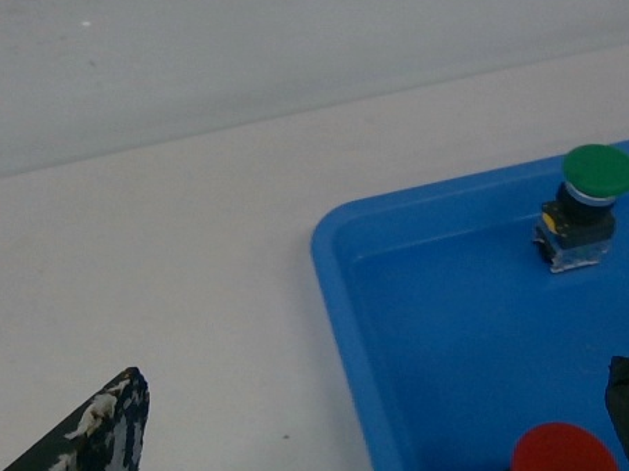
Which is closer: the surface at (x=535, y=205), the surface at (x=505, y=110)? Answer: surface at (x=535, y=205)
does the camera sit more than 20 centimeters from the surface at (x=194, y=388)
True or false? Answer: True
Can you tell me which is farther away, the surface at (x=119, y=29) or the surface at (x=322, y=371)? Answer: surface at (x=119, y=29)
